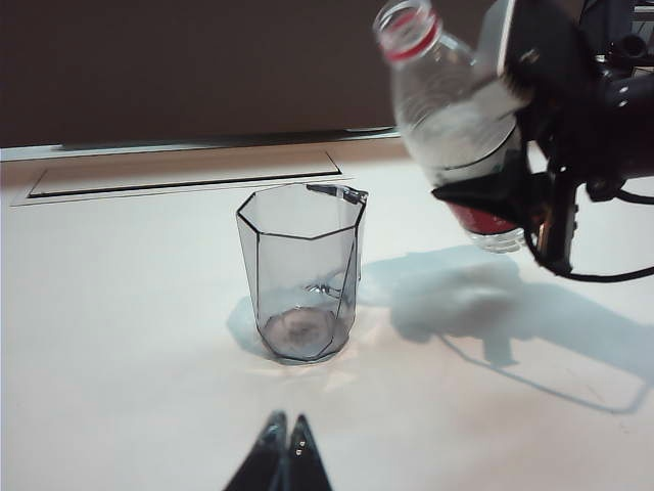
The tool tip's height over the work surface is 15 centimeters.
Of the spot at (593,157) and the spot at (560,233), the spot at (560,233) is lower.
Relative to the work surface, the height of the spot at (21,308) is 0 centimeters.
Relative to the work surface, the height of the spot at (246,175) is 0 centimeters.
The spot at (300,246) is 10 centimeters above the work surface.
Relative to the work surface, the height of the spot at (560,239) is 10 centimeters.
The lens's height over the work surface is 24 centimeters.
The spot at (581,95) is 18 centimeters above the work surface.
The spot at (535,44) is 20 centimeters above the work surface.
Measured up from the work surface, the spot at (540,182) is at 13 centimeters.
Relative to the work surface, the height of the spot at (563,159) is 14 centimeters.
